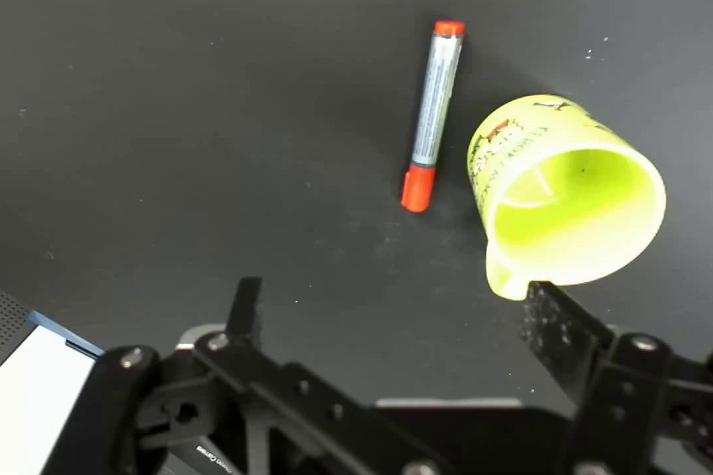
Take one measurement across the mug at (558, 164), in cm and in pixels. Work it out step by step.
Real size ≈ 12.0 cm
Opposite edges: (541, 95), (588, 281)
Apparent size = sqrt((588 - 541)^2 + (281 - 95)^2) = 192 px
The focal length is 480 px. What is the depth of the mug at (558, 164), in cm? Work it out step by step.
Depth = focal length * real size / apparent size = 480 * 12.0 / 192 = 30.0 cm
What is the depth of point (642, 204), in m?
0.255
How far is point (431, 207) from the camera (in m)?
0.370
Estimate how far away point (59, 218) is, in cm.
43.1
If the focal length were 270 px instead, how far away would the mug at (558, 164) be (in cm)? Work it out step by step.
Depth = focal length * real size / apparent size = 270 * 12.0 / 192 = 16.9 cm
